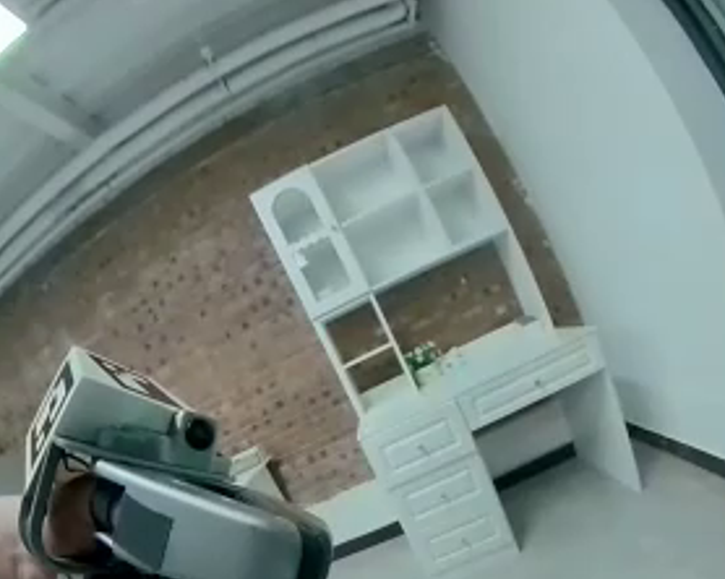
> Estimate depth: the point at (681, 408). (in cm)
Approximately 127.4 cm.
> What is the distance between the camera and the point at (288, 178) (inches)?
It's about 68.1 in away.
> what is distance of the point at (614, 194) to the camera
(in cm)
I'd estimate 137.2 cm.
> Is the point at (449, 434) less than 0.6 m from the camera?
nope
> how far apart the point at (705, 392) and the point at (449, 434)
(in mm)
About 947 mm, straight-line.
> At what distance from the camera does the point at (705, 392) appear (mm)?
The camera is 1131 mm from the point at (705, 392).
